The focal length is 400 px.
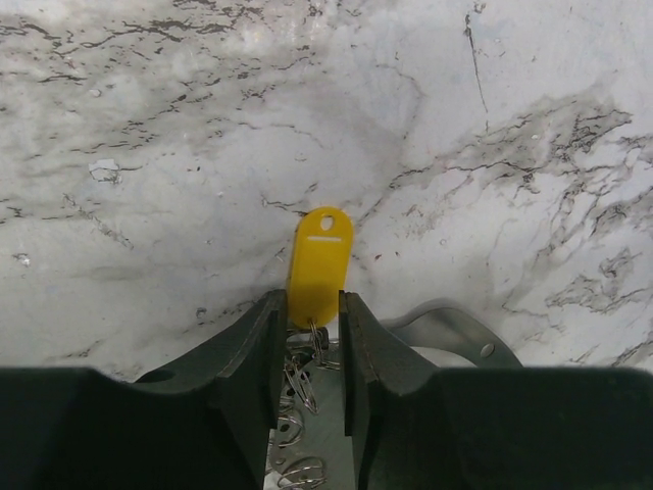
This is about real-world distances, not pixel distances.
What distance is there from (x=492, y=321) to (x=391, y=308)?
0.213 ft

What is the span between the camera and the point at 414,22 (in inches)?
5.36

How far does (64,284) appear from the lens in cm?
12.3

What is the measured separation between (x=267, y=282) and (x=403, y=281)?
6.0 centimetres

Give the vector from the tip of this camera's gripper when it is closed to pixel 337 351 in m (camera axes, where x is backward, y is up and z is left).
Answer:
(-0.017, -0.023, -0.010)

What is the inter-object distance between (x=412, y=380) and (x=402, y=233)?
0.10 m

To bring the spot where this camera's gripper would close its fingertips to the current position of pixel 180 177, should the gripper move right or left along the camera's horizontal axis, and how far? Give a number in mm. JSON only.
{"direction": "left", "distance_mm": 40}

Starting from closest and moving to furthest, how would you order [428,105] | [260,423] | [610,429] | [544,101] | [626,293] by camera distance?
[610,429] < [260,423] < [428,105] < [544,101] < [626,293]

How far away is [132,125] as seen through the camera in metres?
0.12

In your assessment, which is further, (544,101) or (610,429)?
(544,101)

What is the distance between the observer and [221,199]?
0.433ft

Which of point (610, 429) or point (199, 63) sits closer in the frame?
point (610, 429)

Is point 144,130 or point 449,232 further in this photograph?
point 449,232

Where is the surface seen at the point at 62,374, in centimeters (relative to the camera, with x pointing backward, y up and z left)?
(-3.3, -1.1, 2.3)

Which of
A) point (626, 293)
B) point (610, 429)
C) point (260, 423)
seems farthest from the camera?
point (626, 293)

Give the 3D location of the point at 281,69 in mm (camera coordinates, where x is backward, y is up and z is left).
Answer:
(-125, 57, 15)

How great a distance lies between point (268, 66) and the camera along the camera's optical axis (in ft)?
0.41

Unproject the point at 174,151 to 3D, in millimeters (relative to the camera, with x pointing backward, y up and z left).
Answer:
(-122, 30, 47)

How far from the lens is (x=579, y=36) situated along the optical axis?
6.49 inches

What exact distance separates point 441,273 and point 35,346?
0.16m

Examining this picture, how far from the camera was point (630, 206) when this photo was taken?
21.8 centimetres

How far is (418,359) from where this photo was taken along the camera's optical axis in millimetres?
83

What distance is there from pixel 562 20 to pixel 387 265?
121mm

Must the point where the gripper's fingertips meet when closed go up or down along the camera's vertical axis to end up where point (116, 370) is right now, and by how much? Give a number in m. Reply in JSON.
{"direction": "down", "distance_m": 0.023}

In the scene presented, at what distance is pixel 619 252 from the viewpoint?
0.23 m

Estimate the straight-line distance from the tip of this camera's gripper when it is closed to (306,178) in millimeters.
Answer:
45

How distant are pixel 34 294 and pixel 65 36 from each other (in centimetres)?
7.4
